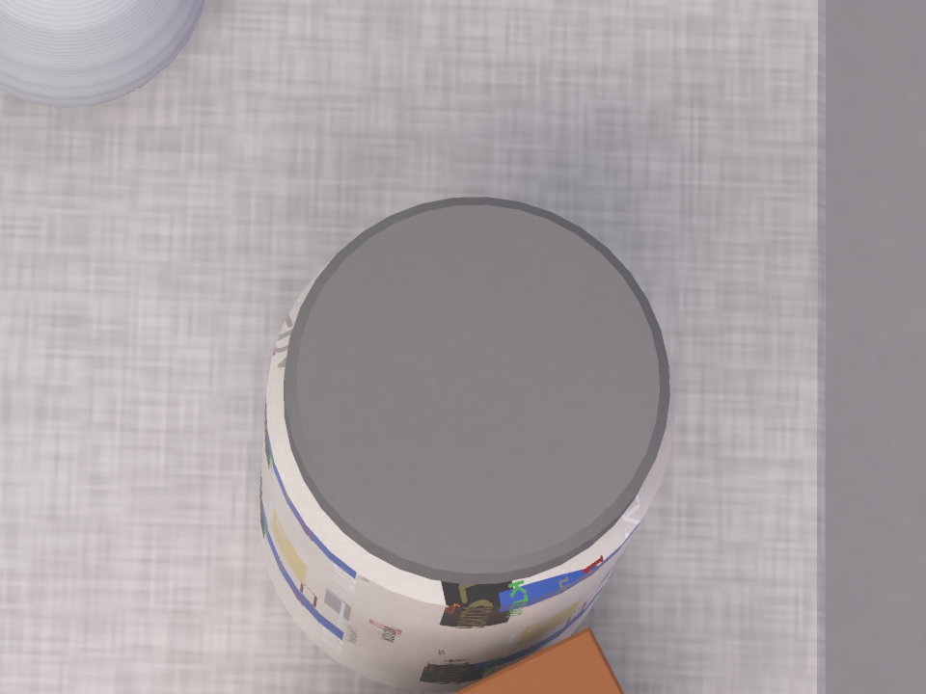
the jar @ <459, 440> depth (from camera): 0.684 m
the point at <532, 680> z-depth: 0.725 m
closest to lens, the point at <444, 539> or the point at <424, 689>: The point at <444, 539>
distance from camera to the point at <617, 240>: 0.830 m
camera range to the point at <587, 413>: 0.687 m
